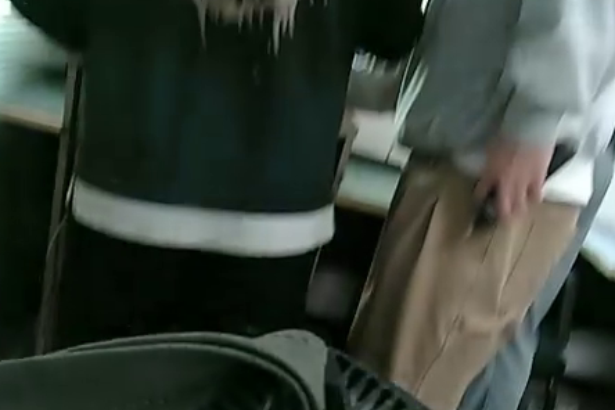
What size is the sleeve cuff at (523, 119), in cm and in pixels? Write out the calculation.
Actual span ≈ 7.3 cm
Opposite edges: (504, 113), (558, 131)
Apparent span = √((558 - 504)² + (131 - 113)²) = 57 px
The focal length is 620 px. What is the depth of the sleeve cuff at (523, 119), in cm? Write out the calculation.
Depth = focal length × actual span / apparent span = 620 × 7.3 / 57 = 79.4 cm
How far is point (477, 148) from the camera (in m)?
0.900
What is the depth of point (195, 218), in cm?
79.3
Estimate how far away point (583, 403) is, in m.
2.284
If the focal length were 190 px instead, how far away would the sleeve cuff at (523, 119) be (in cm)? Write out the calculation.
Depth = focal length × actual span / apparent span = 190 × 7.3 / 57 = 24.3 cm
